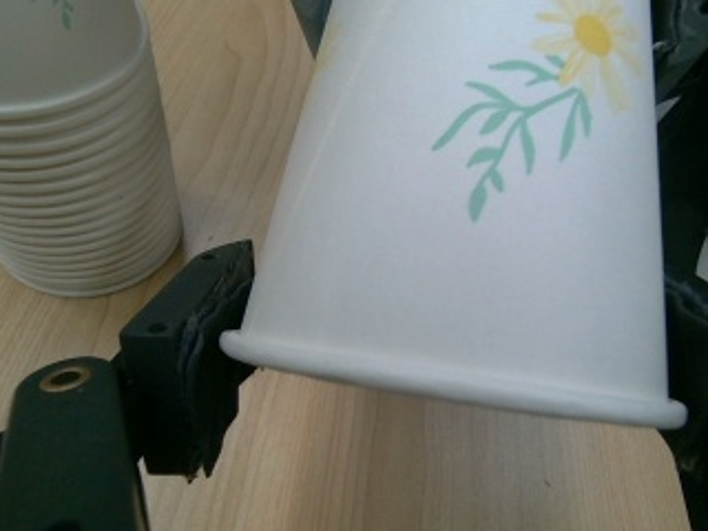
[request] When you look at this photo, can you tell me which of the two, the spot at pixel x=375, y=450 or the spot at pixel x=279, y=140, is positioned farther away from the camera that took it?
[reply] the spot at pixel x=279, y=140
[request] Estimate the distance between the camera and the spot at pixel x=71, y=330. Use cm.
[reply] 19.0 cm
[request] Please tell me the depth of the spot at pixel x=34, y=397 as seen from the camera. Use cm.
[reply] 6.5 cm
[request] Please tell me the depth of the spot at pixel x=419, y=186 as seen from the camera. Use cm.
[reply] 6.6 cm
